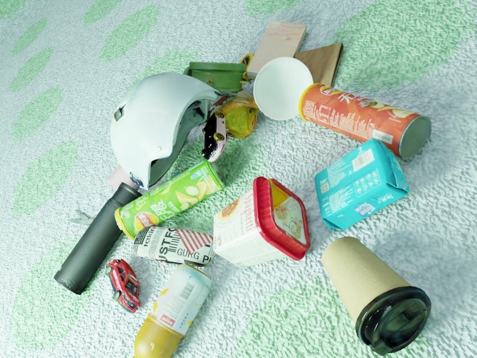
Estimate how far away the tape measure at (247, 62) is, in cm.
104.1
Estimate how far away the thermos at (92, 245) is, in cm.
96.7
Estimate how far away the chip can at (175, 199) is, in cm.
88.8
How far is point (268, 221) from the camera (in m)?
0.660
